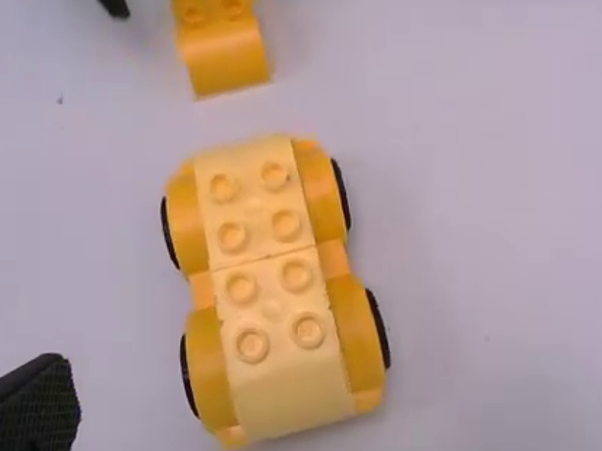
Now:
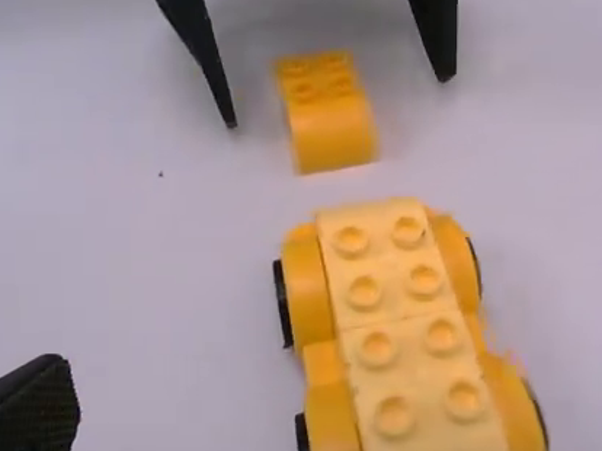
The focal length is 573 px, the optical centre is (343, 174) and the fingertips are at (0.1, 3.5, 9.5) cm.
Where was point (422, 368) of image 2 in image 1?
[277, 302]
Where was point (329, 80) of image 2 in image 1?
[218, 2]
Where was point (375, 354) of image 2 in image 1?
[238, 291]
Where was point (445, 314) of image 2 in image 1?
[300, 254]
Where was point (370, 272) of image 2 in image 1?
[235, 219]
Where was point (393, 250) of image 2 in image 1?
[260, 194]
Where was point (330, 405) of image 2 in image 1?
[206, 329]
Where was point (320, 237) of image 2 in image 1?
[196, 183]
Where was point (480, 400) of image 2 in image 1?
[322, 329]
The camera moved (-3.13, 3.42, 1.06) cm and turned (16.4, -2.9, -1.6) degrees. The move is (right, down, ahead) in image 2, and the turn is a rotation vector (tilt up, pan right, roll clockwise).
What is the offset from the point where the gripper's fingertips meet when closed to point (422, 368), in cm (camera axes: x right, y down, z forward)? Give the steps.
Same point in image 1: (277, 302)
Lens distortion: small
With the camera's turn undone = (277, 302) rotated by (-16.4, 2.9, 1.6) degrees = (294, 489)
Parallax in x = 294 − 422 = -128 px
Pixels from centre = 294 − 343 = -49 px
Depth = (focal length × move right − pixels from centre × move ahead) ÷ parallax = (573 × (-3.13) − (-49) × 1.06) ÷ (-128) = (-1793.49 − (-51.94)) ÷ (-128) = -1741.55 ÷ (-128) = 13.6 cm
Right of the camera = (x − centre x) × depth ÷ focal length = (422 − 343) × 13.6 ÷ 573 = 1.9 cm
Down from the camera = (y − centre y) × depth ÷ focal length = (368 − 174) × 13.6 ÷ 573 = 4.6 cm
From the fingertips = (right, down, depth) − fingertips = (1.9, 4.6, 13.6) − (0.1, 3.5, 9.5) = (1.8, 1.1, 4.1) cm
If I closed now, would that point be between the fingertips? no
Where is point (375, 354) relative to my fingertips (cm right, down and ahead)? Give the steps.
Same point in image 1: (238, 291)
Lens distortion: small
With the camera's turn undone = (238, 291) rotated by (-16.4, 2.9, 1.6) degrees = (252, 473)
Parallax in x = 252 − 375 = -123 px
Pixels from centre = 252 − 343 = -91 px
Depth = (focal length × move right − pixels from centre × move ahead) ÷ parallax = (573 × (-3.13) − (-91) × 1.06) ÷ (-123) = (-1793.49 − (-96.46)) ÷ (-123) = -1697.03 ÷ (-123) = 13.8 cm
Right of the camera = (x − centre x) × depth ÷ focal length = (375 − 343) × 13.8 ÷ 573 = 0.8 cm
Down from the camera = (y − centre y) × depth ÷ focal length = (354 − 174) × 13.8 ÷ 573 = 4.3 cm
From the fingertips = (right, down, depth) − fingertips = (0.8, 4.3, 13.8) − (0.1, 3.5, 9.5) = (0.7, 0.8, 4.3) cm
If I closed now, would that point be between the fingertips? no
